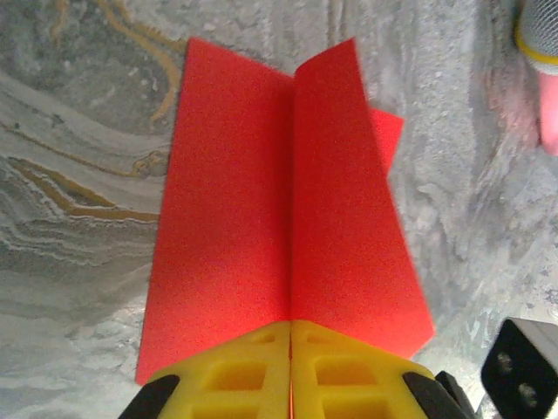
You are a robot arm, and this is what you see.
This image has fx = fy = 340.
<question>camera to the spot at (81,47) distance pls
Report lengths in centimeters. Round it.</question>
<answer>~7 centimeters</answer>
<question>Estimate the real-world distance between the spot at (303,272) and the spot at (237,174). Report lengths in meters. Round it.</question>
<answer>~0.04 meters</answer>
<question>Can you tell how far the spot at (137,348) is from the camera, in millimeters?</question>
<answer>~99 millimeters</answer>
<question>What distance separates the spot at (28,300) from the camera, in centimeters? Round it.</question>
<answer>~8 centimeters</answer>
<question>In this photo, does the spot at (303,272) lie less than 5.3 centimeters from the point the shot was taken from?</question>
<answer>no</answer>
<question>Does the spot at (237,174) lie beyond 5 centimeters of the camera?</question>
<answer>yes</answer>
